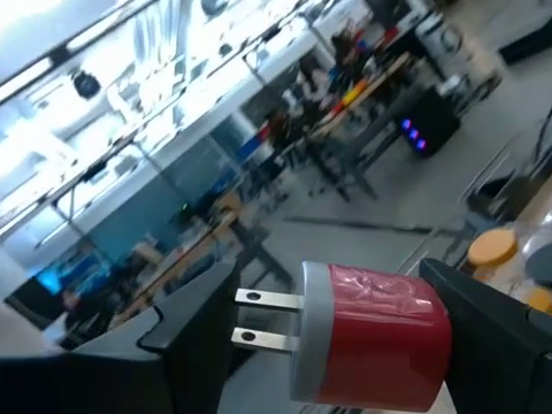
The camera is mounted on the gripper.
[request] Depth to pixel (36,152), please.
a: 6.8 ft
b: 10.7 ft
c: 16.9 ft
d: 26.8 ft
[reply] b: 10.7 ft
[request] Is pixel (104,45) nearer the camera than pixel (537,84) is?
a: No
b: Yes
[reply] a: No
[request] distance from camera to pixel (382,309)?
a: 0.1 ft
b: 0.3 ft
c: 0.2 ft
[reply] b: 0.3 ft
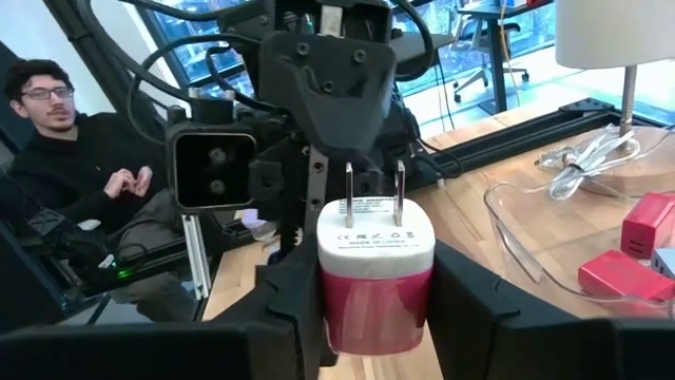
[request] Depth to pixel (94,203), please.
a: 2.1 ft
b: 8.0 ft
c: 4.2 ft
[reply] c: 4.2 ft
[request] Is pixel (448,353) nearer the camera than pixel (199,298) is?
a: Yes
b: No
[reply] a: Yes
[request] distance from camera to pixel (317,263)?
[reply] 0.3 ft
